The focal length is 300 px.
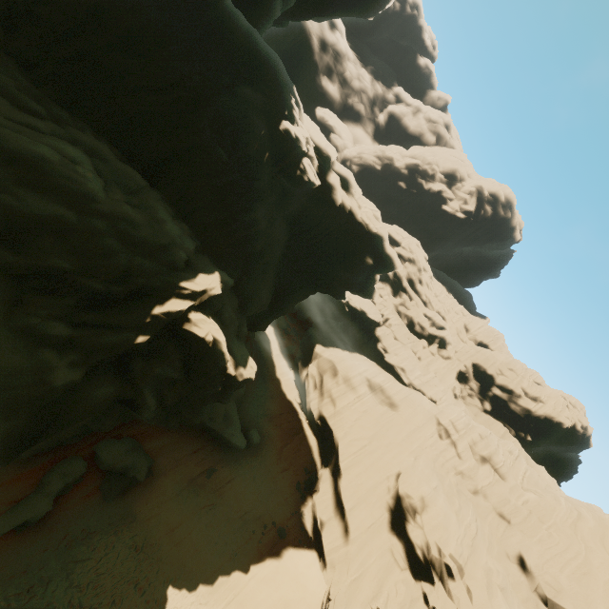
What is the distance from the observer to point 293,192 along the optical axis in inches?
826

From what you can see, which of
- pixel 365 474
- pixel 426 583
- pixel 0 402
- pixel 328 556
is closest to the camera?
pixel 0 402

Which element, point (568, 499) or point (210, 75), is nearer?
point (210, 75)

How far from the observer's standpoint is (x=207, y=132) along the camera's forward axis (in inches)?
669

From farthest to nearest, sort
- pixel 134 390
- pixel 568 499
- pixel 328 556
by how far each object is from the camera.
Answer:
pixel 568 499 > pixel 328 556 > pixel 134 390

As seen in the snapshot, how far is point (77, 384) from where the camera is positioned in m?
11.1

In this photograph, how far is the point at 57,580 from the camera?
44.4 feet

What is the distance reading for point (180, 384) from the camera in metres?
15.0

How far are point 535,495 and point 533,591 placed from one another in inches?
300

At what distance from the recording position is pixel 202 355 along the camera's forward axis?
15047 millimetres

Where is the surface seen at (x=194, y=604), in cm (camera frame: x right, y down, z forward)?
(-614, 1676, 1700)

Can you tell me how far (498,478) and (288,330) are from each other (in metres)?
28.6

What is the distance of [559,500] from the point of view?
85.2 ft

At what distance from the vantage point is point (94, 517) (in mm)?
15938

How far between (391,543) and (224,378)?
60.9 feet

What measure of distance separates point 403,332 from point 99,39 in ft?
135

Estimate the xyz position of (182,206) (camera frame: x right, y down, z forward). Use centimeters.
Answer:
(-663, -529, 1652)

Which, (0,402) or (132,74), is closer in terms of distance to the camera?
(0,402)

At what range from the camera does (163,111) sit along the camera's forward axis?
15672mm

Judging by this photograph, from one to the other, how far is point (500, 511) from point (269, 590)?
65.3 feet

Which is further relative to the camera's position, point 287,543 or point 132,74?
point 287,543

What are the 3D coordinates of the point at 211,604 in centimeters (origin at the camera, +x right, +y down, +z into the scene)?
(-537, 1739, 1764)

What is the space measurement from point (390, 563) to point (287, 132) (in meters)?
29.7
